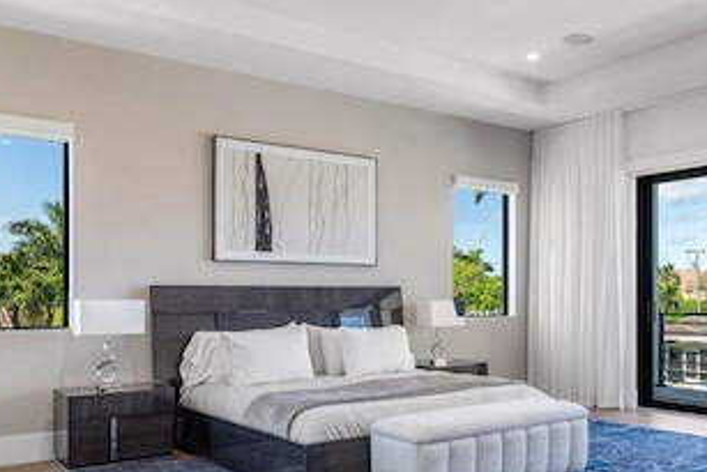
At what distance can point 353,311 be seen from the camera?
638cm

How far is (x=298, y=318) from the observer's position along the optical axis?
20.0 ft

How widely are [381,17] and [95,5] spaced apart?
1784mm

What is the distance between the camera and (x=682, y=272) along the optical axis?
670cm

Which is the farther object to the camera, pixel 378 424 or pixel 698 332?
pixel 698 332

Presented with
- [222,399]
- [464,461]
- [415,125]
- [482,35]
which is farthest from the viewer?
[415,125]

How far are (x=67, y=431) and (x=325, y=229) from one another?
2491mm

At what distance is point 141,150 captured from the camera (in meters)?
5.65

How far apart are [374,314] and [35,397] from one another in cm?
261

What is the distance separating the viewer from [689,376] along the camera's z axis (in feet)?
21.7

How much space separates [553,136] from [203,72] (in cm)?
345

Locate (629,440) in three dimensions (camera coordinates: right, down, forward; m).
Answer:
(1.98, 1.46, 5.16)

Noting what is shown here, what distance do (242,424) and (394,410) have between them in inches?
36.9

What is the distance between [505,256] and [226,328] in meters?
3.12

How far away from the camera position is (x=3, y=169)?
5.26 meters

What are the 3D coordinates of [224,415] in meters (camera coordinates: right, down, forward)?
(-0.78, 1.11, 4.71)

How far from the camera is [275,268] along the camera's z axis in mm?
6127

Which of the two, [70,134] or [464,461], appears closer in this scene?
[464,461]

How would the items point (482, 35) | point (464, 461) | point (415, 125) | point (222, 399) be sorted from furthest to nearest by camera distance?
point (415, 125) → point (482, 35) → point (222, 399) → point (464, 461)

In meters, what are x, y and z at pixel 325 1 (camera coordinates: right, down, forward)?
(-0.15, -1.50, 5.23)

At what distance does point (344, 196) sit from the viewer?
21.2 ft

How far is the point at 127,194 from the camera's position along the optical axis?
5569 mm

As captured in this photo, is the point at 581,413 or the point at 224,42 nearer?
the point at 581,413
